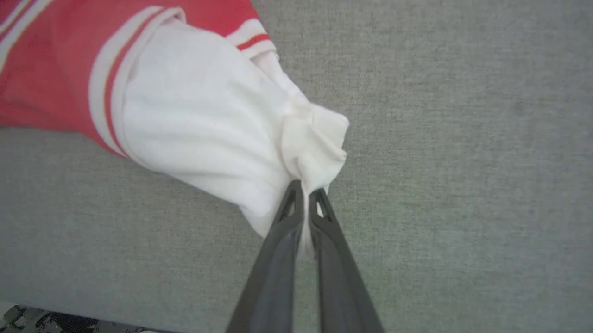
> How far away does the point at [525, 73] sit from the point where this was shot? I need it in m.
I'd say 0.109 m.
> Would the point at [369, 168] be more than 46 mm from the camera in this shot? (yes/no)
Yes
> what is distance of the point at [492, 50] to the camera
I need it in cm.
Around 11.1 cm.
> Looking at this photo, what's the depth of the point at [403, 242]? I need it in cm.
Close to 11.6 cm.
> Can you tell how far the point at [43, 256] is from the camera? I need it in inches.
The depth is 5.5 in.
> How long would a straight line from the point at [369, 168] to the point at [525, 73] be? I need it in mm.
It comes to 92 mm.
